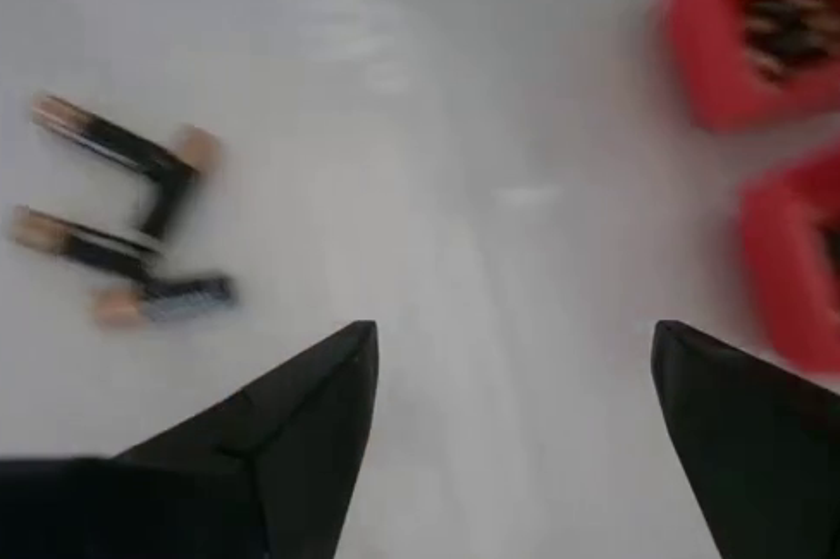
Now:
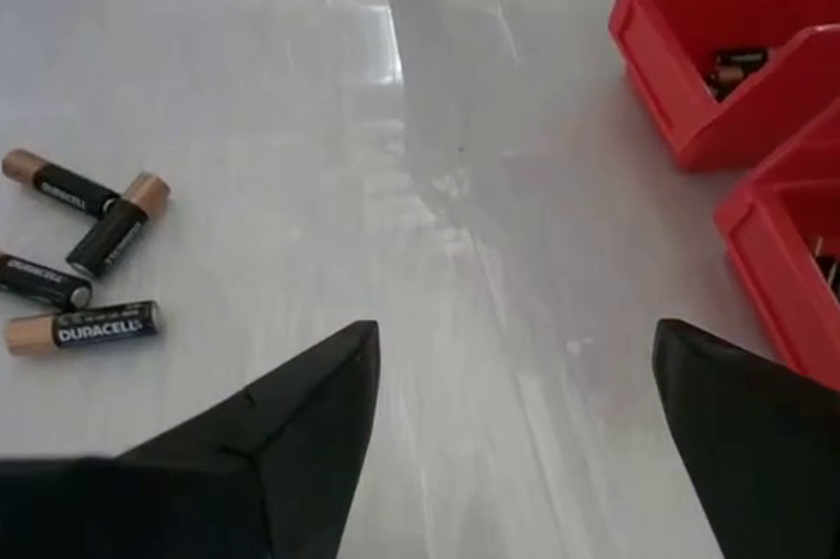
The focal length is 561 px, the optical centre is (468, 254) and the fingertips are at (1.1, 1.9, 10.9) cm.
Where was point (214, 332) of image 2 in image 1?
[285, 297]
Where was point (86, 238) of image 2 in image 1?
[146, 202]
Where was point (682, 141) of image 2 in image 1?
[715, 112]
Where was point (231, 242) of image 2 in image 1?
[286, 200]
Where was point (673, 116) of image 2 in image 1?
[711, 82]
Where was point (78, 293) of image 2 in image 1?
[152, 264]
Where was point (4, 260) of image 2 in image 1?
[71, 233]
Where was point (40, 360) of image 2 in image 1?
[124, 328]
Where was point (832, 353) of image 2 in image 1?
[812, 327]
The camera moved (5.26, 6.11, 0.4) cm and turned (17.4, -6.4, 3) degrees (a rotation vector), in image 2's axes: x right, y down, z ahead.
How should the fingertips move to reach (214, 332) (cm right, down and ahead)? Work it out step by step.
In image 1: (285, 297)
Lens distortion: small
With the camera's turn undone = (285, 297) rotated by (-17.4, 6.4, -3) degrees = (349, 483)
Parallax in y = 483 − 332 = 151 px
Pixels from centre = 483 − 254 = 229 px
Depth = (focal length × move down − pixels from centre × move ahead) ÷ parallax = (561 × 6.11 − 229 × 0.4) ÷ 151 = (3427.71 − 91.6) ÷ 151 = 3336.11 ÷ 151 = 22.1 cm
Right of the camera = (x − centre x) × depth ÷ focal length = (214 − 468) × 22.1 ÷ 561 = -10.0 cm
Down from the camera = (y − centre y) × depth ÷ focal length = (332 − 254) × 22.1 ÷ 561 = 3.1 cm
Offset = (right, down, depth) − fingertips = (-10.0, 3.1, 22.1) − (1.1, 1.9, 10.9) = (-11.1, 1.2, 11.2) cm
Between the fingers? no
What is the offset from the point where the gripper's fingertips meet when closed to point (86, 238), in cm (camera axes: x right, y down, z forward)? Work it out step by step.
In image 1: (146, 202)
Lens distortion: small
With the camera's turn undone = (146, 202) rotated by (-17.4, 6.4, -3) degrees = (221, 388)
Parallax in y = 388 − 238 = 150 px
Pixels from centre = 388 − 254 = 134 px
Depth = (focal length × move down − pixels from centre × move ahead) ÷ parallax = (561 × 6.11 − 134 × 0.4) ÷ 150 = (3427.71 − 53.6) ÷ 150 = 3374.11 ÷ 150 = 22.5 cm
Right of the camera ≈ -15.5 cm
Down from the camera ≈ -0.7 cm
Offset = (right, down, depth) − fingertips = (-15.5, -0.7, 22.5) − (1.1, 1.9, 10.9) = (-16.6, -2.6, 11.6) cm
Between the fingers? no
